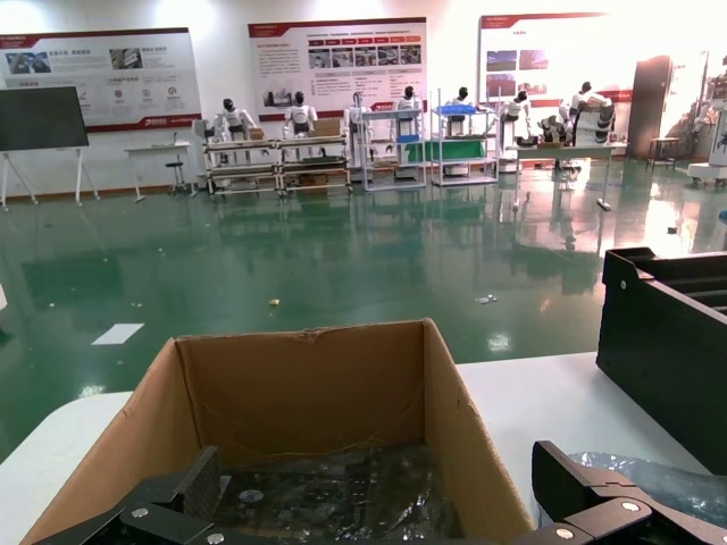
- Quick one: pixel (178, 274) or pixel (276, 508), which is farther out from the camera?
= pixel (178, 274)
- camera to pixel (612, 191) distance pls
Use feet. A rough figure will do. Digits only.
= 17
- Answer this for the image: pixel (424, 474) closer to the camera than pixel (531, 142)? (Y/N)
= Y
